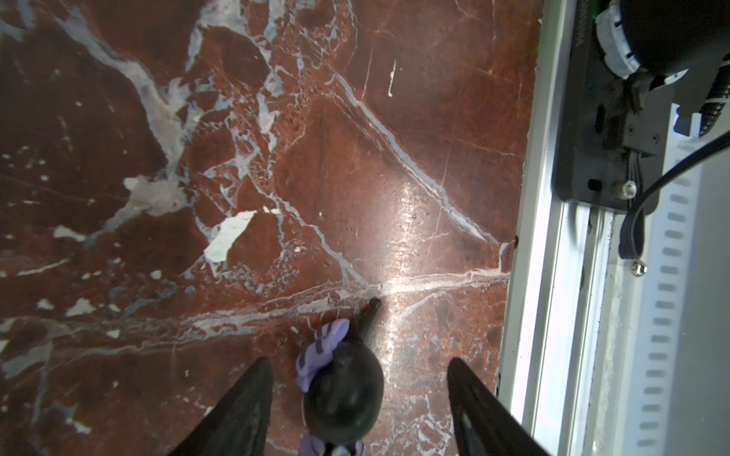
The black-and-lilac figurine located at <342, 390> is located 0.014 m from the end effector's fingertips.
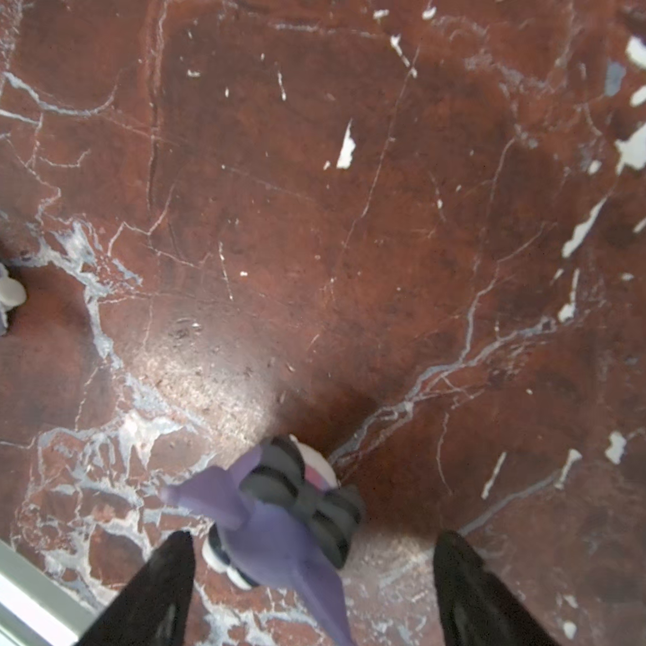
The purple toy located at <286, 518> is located 0.013 m from the end effector's fingertips.
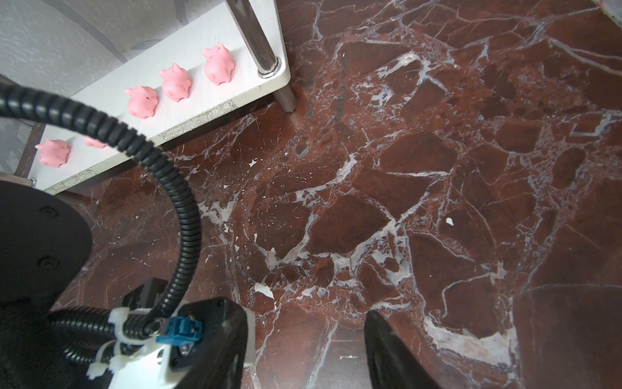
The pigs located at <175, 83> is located 0.311 m from the end effector's fingertips.
